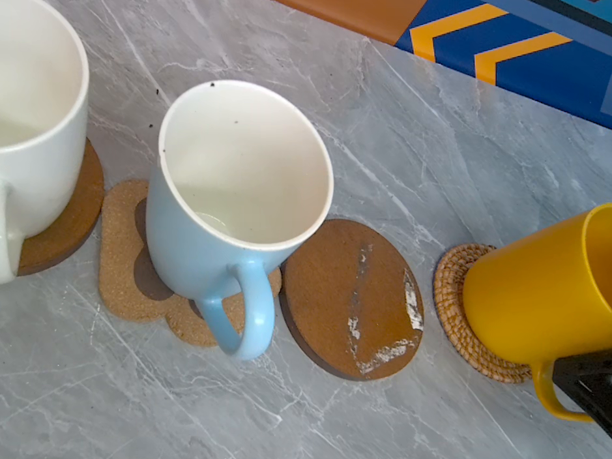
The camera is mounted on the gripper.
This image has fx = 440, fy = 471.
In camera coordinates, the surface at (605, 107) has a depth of twenty-four inches.
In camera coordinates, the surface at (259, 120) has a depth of nine inches.
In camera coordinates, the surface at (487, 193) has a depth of eighteen inches.
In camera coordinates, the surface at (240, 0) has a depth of sixteen inches.
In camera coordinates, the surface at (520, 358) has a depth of fourteen inches.
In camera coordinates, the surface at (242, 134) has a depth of nine inches.
